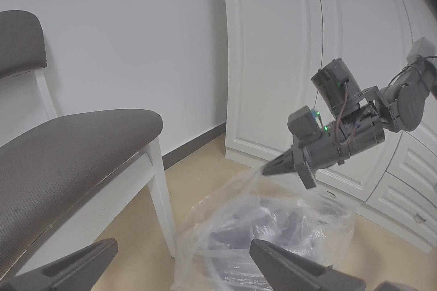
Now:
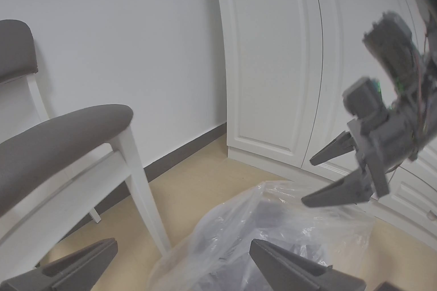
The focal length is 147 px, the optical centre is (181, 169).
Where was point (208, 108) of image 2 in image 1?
[207, 109]
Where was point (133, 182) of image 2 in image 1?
[155, 182]
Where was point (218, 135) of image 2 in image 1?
[216, 135]
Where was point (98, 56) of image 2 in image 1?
[106, 54]
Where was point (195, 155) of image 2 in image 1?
[194, 154]
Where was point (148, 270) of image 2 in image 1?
[154, 265]
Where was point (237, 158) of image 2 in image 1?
[234, 159]
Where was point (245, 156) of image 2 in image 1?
[242, 156]
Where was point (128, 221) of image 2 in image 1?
[131, 218]
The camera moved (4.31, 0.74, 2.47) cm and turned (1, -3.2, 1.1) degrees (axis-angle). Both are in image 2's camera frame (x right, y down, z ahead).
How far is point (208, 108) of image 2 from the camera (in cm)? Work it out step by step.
Match in image 1: (207, 109)
Lens distortion: small
Without the rotation = (207, 109) rotated by (-1, 3.2, -1.1) degrees = (214, 111)
Disparity in x = 214 - 208 = 6 px, too small to triangulate
Estimated depth ≈ 90.2 cm
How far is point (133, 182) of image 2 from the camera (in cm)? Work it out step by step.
Match in image 1: (155, 182)
Lens distortion: small
Without the rotation = (155, 182) rotated by (-1, 3.2, -1.1) degrees = (164, 185)
Disparity in x = 164 - 133 = 31 px
Pixels from centre = 164 - 181 = -17 px
Depth = (focal length × move right - pixels from centre × move ahead) / disparity = (147 × 4.31 - (-17) × 2.47) / 31 = (633.57 - (-41.99)) / 31 = 675.56 / 31 = 21.8 cm
